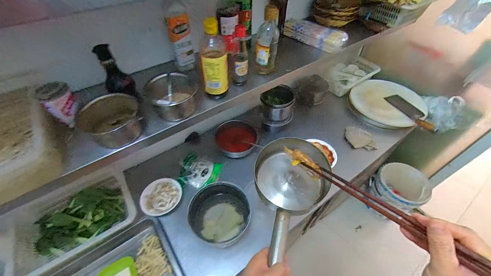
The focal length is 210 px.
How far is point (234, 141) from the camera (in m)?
0.944
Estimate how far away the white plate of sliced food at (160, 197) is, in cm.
79.7
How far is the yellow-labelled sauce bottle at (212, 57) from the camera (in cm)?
56.4
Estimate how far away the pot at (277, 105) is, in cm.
99.6
